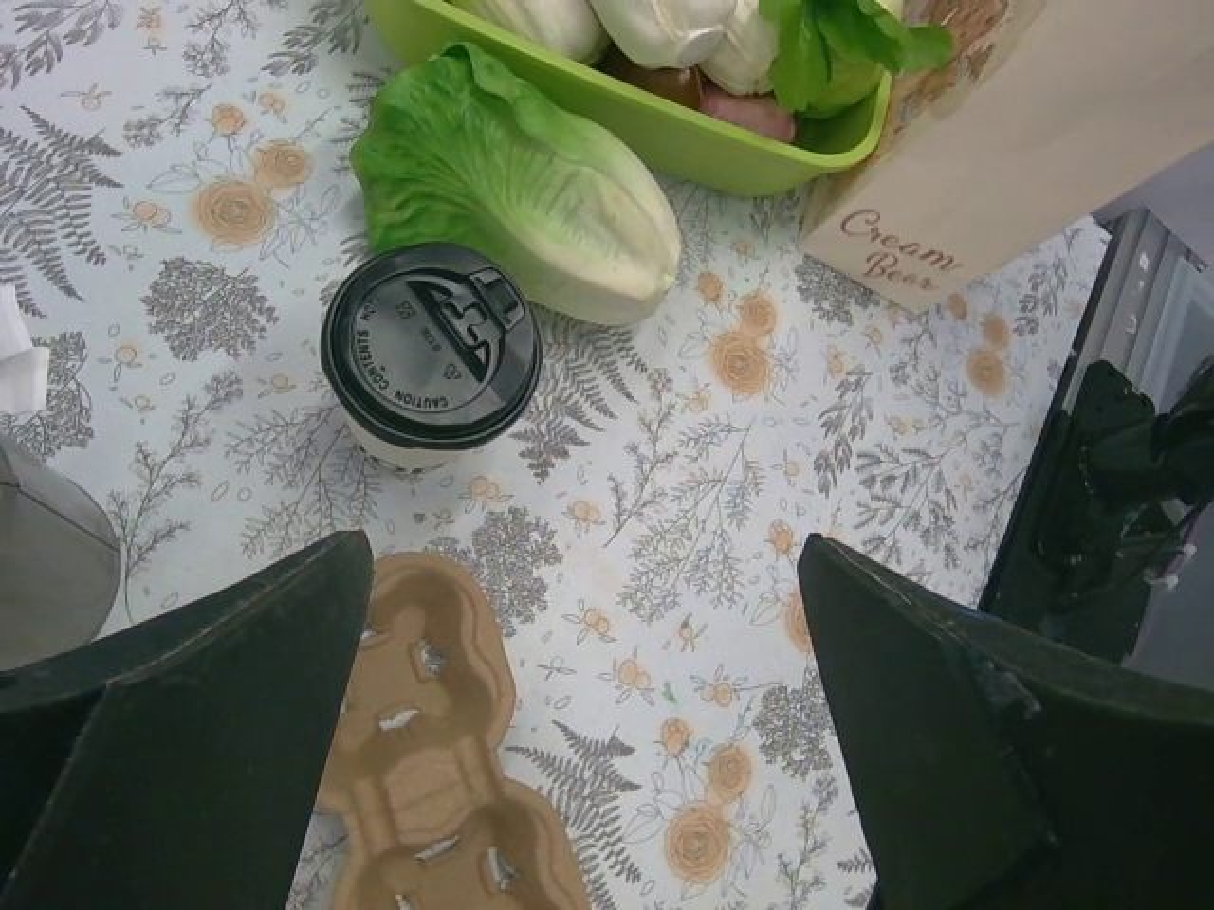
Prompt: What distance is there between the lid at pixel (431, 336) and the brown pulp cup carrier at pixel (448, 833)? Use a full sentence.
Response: Taking depth into account, the lid at pixel (431, 336) and the brown pulp cup carrier at pixel (448, 833) are 21.5cm apart.

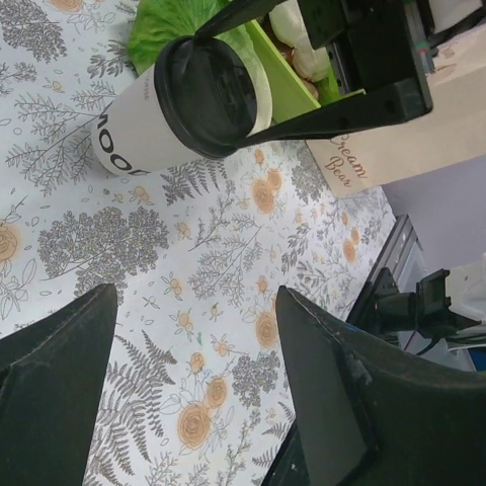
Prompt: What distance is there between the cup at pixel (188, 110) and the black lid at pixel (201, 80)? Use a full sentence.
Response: Taking depth into account, the cup at pixel (188, 110) and the black lid at pixel (201, 80) are 2.8cm apart.

